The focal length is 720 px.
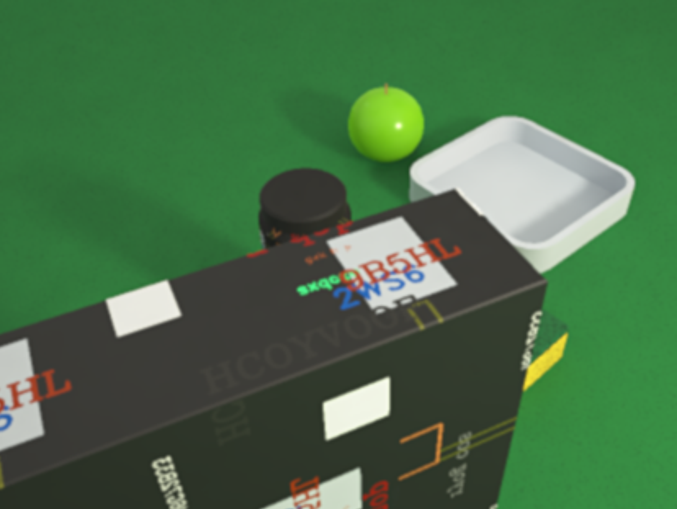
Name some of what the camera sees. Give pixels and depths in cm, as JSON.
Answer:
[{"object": "box", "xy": [260, 442], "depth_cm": 23.4}, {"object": "tray", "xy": [529, 187], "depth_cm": 72.4}]

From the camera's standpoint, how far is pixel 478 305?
0.239 metres

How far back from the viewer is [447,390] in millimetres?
263

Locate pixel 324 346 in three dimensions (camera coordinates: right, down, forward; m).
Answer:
(-0.004, 0.029, 0.228)

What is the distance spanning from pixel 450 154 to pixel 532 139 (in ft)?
0.315

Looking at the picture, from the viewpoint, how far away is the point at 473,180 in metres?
0.735

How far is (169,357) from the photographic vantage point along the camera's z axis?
227 mm

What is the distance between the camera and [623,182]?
0.690 m

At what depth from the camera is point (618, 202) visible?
664mm

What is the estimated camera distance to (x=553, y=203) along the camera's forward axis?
2.307 feet

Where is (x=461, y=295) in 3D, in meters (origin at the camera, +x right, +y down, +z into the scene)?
(0.042, 0.014, 0.243)

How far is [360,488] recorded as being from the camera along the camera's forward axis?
0.282 meters
